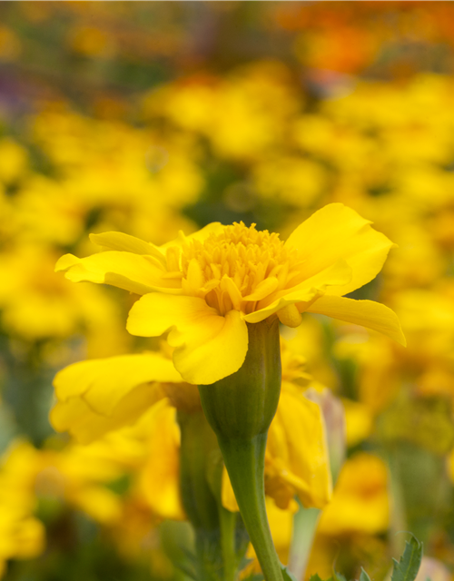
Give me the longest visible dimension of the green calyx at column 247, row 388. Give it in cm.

about 1.6 centimeters

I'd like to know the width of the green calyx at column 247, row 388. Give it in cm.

about 1.0 centimeters

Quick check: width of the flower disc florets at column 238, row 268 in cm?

about 1.5 centimeters

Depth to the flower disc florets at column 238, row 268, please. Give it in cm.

about 14.4 centimeters

